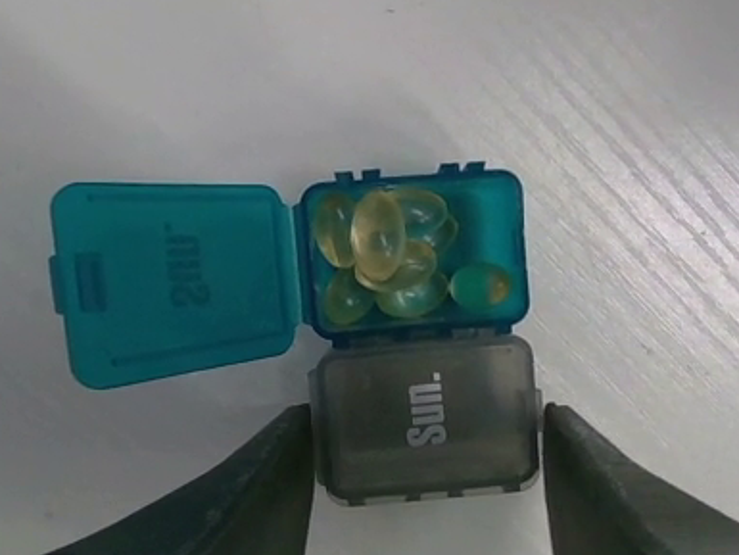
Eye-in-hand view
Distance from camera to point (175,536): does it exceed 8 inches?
No
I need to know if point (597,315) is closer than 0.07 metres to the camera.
No
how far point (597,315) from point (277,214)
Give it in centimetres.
~7 centimetres
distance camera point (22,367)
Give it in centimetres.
~15 centimetres
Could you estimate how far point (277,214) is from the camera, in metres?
~0.13 metres
